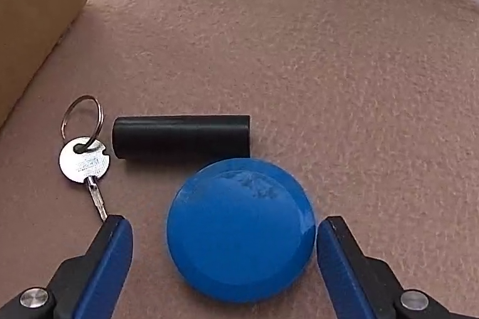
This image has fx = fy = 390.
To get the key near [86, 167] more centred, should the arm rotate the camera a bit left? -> yes
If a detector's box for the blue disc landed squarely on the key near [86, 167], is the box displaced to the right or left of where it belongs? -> left
